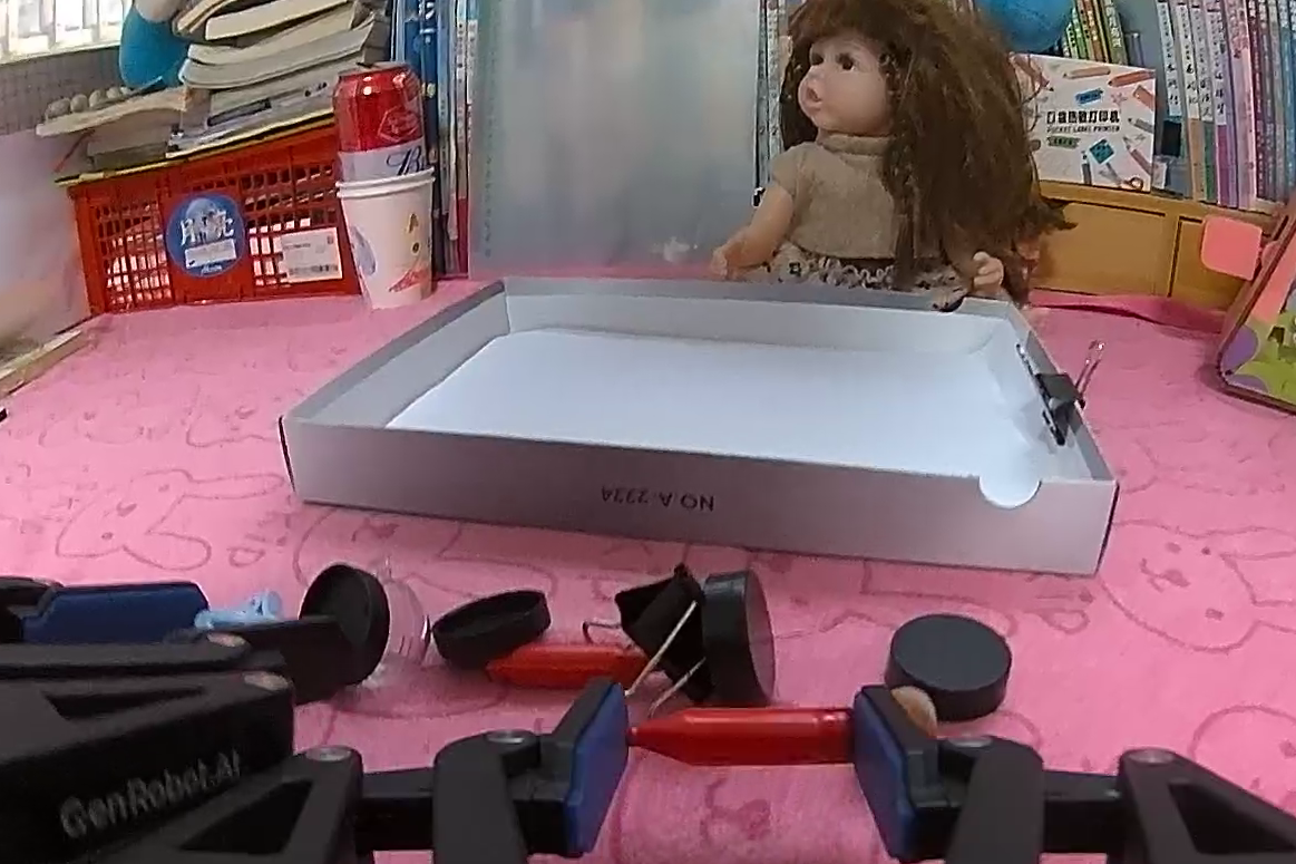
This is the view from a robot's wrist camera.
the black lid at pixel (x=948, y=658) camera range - 21.4 centimetres
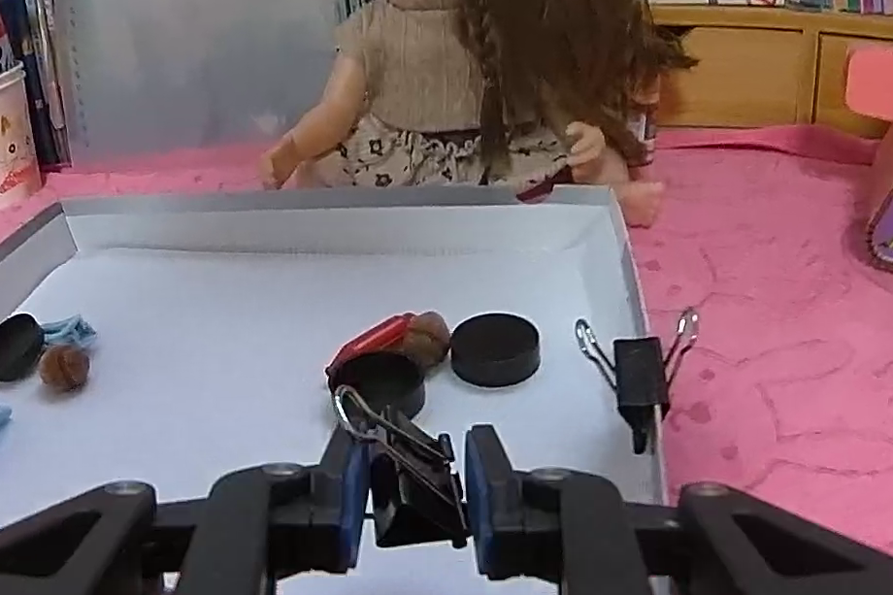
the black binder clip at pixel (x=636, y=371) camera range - 20.9 centimetres
